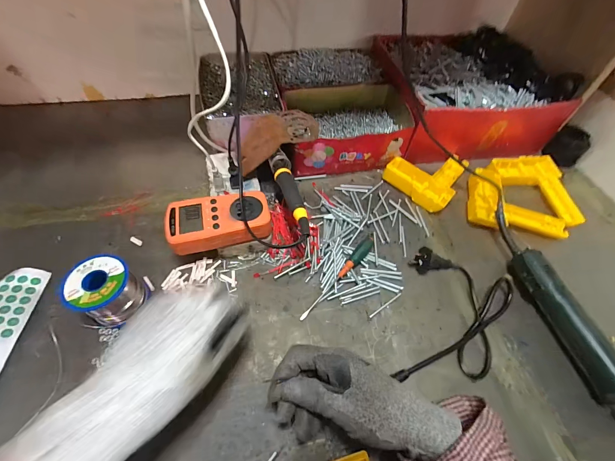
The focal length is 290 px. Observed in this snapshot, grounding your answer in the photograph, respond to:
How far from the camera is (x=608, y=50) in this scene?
0.449 m

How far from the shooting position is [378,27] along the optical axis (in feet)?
1.972

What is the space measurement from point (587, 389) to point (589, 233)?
28.3 cm

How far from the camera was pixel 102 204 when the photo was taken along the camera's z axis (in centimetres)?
45.9

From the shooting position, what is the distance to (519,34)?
600mm

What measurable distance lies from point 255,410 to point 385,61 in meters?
0.646

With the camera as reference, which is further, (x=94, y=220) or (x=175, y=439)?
(x=94, y=220)

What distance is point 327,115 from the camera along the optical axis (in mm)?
564

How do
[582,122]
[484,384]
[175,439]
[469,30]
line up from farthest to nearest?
[469,30] > [582,122] > [484,384] > [175,439]

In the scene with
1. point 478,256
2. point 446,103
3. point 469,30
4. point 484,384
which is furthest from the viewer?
point 469,30

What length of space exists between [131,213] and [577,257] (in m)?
0.755

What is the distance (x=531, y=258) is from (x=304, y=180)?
35.3 cm

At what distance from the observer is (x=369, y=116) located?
0.574 m

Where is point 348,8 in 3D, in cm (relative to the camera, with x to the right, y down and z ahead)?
(8.1, -43.5, 57.1)

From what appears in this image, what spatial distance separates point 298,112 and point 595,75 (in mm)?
490

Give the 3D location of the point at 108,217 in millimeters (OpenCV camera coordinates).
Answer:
(-302, -19, 442)

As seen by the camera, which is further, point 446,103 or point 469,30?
point 469,30

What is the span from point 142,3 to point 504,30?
2.340 feet

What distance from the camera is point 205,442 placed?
292 mm

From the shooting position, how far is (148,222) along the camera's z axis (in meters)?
0.445

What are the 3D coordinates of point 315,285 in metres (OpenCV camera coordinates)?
(0.011, 0.075, 0.394)

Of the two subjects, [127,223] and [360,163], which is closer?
[127,223]

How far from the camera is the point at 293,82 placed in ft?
1.816
